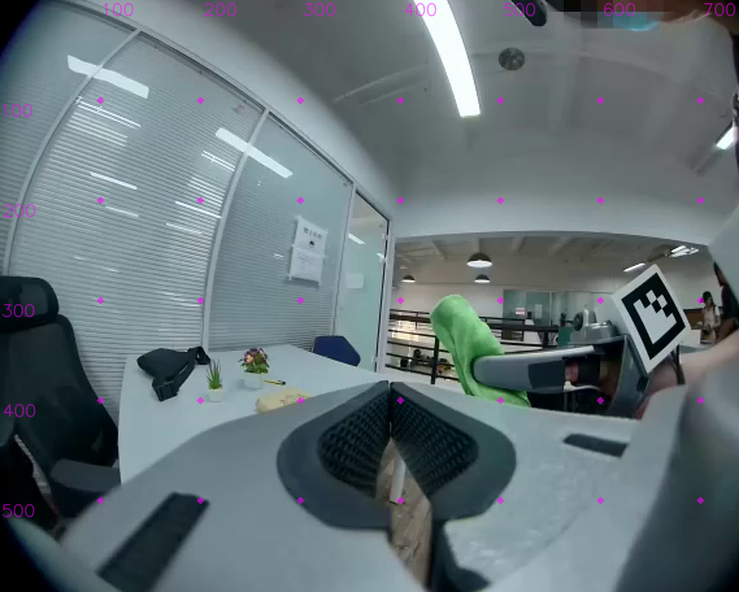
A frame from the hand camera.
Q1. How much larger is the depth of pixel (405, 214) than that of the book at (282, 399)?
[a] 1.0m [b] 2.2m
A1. [b] 2.2m

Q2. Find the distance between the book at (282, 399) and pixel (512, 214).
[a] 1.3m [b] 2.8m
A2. [b] 2.8m

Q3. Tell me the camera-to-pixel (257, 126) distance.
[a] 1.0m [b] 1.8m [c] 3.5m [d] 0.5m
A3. [a] 1.0m

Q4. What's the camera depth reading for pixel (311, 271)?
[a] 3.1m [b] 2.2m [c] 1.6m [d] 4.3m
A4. [c] 1.6m

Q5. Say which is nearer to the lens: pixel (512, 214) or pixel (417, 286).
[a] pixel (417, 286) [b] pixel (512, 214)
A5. [b] pixel (512, 214)

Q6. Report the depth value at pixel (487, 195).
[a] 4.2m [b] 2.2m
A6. [b] 2.2m

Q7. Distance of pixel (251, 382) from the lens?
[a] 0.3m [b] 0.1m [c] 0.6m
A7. [c] 0.6m

